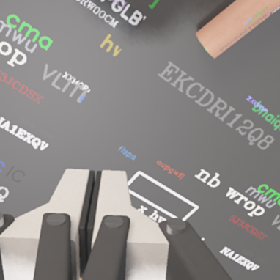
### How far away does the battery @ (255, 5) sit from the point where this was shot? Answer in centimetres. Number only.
16.4

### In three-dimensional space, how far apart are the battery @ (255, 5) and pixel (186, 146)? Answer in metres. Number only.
0.083

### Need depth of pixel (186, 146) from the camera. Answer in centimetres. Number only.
21.8

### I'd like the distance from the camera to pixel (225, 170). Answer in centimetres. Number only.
22.7

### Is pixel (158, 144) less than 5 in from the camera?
nope

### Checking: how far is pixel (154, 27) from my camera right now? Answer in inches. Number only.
7.2

